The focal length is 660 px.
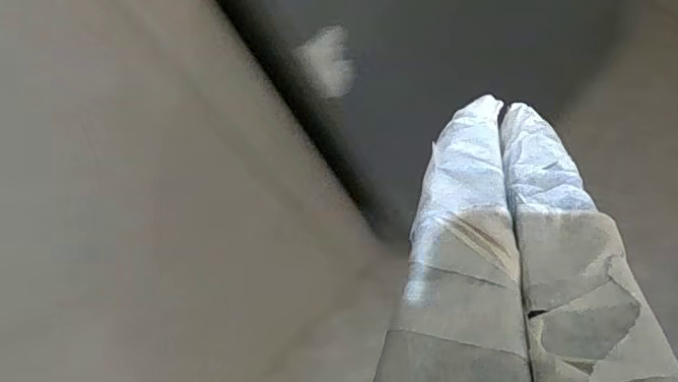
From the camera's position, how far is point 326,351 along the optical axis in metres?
1.213

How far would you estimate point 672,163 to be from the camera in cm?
117.1

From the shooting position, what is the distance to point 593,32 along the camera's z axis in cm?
112.4

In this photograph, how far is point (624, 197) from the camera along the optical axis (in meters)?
1.172

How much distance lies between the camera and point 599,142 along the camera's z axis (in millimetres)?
1221
